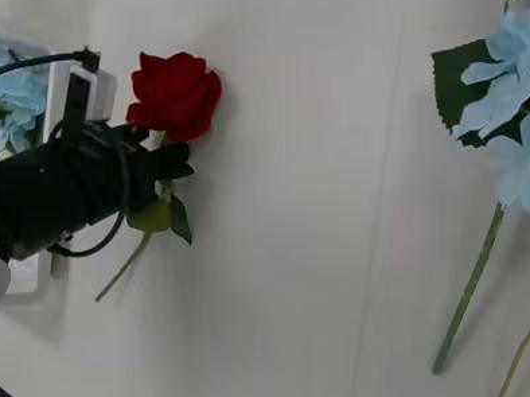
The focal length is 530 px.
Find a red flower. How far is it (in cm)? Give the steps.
Location: (182, 97)
Edge pixels: (161, 131), (186, 53)
Size in the image = √((186 − 161)² + (131 − 53)²) = 82 px
Real size ≈ 8.0 cm
Depth = focal length × real size / size in the image = 530 × 8.0 / 82 = 51.7 cm
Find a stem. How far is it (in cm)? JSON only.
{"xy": [498, 217], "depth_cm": 31.9}
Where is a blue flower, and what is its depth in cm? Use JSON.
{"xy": [511, 80], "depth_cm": 26.2}
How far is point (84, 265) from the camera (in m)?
0.70
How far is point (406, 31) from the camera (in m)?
0.38
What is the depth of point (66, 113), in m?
0.47
